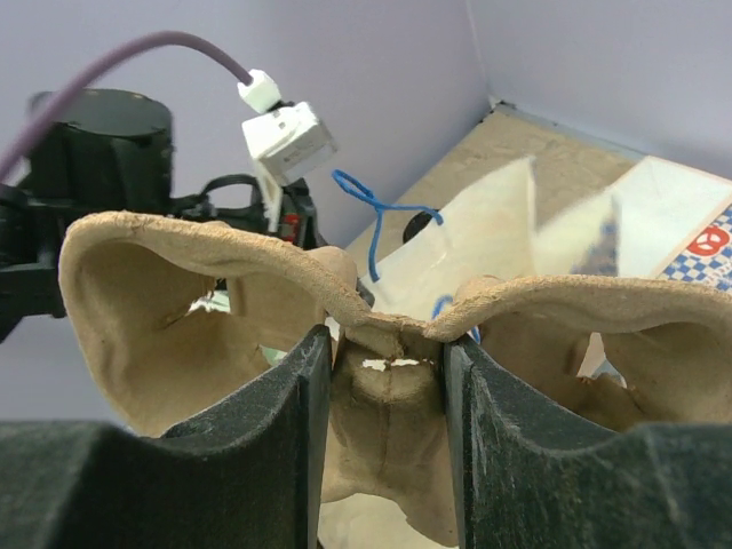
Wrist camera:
Compared with point (438, 486), is point (539, 118) farther from the camera? Return a boolean.
True

Does point (698, 118) fall at a range of less than 40 centimeters from the camera? Return a boolean.
False

the depth at point (280, 512) in centimeters?
7.5 centimeters

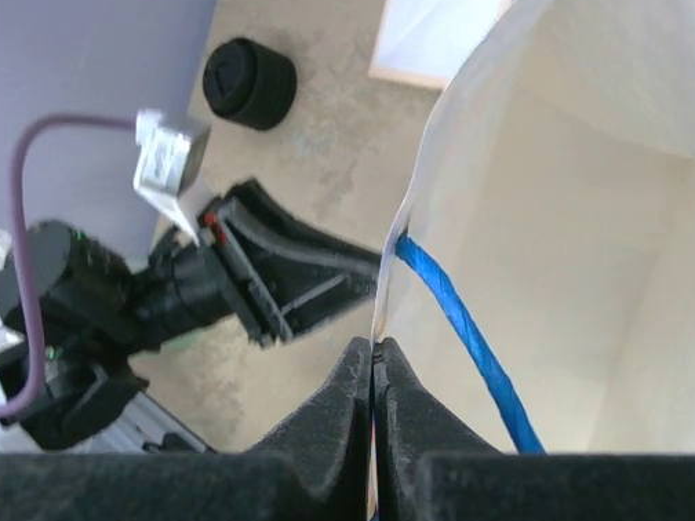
Compared with point (182, 469), is point (295, 345) farther from the camera? Return a boolean.
True

Does point (291, 317) fall at a range of less than 100 centimeters from the camera? Return a boolean.
True

the depth at point (199, 204) in centimeters?
38.4 centimeters

